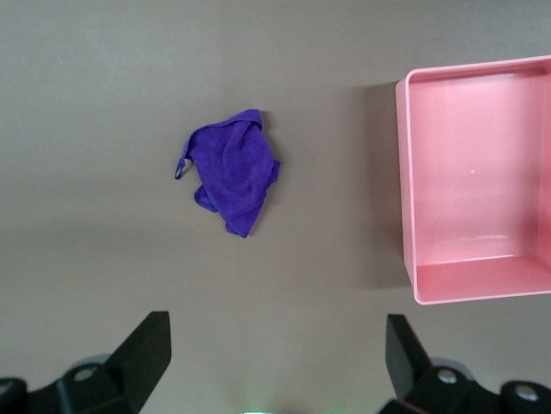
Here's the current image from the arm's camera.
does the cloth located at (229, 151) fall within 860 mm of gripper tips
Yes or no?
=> yes
